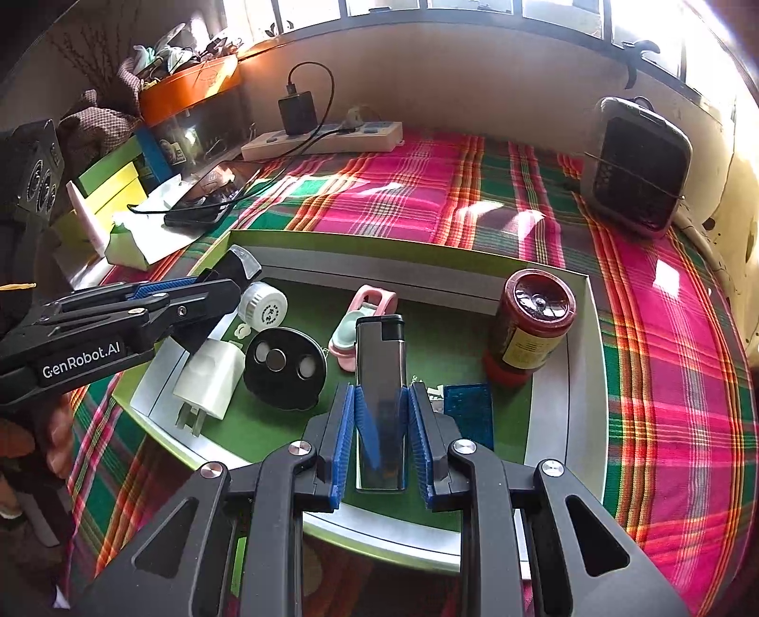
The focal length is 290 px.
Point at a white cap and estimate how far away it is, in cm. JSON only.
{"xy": [263, 306], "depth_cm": 15.8}
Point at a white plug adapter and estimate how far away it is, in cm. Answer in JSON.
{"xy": [211, 385], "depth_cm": 13.1}
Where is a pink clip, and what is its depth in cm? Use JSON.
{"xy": [343, 335], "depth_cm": 13.9}
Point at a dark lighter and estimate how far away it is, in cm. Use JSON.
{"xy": [381, 404], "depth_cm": 11.5}
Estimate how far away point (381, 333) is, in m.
0.129
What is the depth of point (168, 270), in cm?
23.8
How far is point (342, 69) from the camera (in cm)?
36.2
